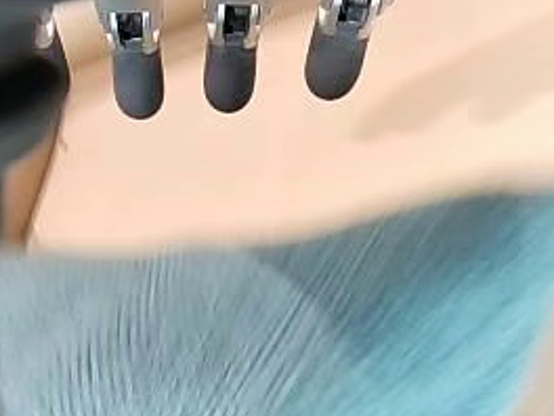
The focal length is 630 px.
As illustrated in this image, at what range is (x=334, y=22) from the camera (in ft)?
0.535

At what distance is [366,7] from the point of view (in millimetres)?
159

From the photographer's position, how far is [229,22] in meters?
0.161

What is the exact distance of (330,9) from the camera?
16.0cm

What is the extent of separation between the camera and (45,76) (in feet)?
0.193

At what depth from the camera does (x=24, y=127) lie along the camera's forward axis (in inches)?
2.24
